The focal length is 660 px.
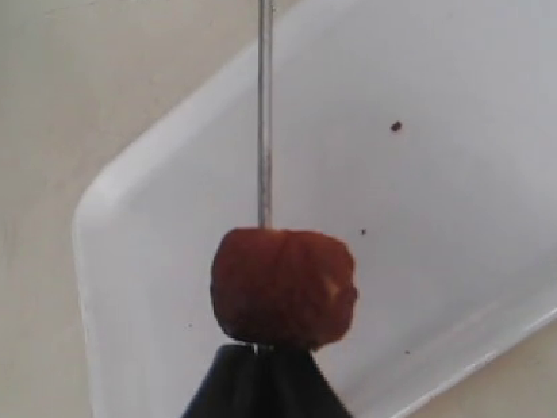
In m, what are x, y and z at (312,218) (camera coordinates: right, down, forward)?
(0.012, 0.003, 0.240)

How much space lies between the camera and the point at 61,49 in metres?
0.47

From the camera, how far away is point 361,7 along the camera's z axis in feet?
0.95

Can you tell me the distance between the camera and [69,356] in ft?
0.92

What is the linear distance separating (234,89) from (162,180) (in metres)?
0.05

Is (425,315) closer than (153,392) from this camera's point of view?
Yes

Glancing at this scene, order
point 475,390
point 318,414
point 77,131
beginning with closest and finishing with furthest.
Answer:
point 318,414
point 475,390
point 77,131

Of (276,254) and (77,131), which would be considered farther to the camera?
(77,131)

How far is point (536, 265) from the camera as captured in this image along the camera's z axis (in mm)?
184

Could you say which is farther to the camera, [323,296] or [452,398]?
[452,398]

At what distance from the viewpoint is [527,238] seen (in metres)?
0.19

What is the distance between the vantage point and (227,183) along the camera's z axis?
0.913 feet

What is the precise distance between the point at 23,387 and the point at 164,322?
0.264 ft

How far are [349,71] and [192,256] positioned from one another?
0.10 metres

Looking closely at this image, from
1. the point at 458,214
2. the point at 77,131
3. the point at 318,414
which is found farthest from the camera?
the point at 77,131

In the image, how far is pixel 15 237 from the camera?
14.25 inches

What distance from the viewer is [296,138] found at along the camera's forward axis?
26.8 cm

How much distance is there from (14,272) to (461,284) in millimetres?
242

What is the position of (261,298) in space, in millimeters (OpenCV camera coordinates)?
(-3, 14, 104)

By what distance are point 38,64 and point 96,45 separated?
6.8 cm

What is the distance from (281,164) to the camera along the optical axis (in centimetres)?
26.5

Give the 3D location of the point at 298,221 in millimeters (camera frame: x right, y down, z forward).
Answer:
(7, 4, 244)

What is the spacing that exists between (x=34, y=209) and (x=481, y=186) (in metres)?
0.25
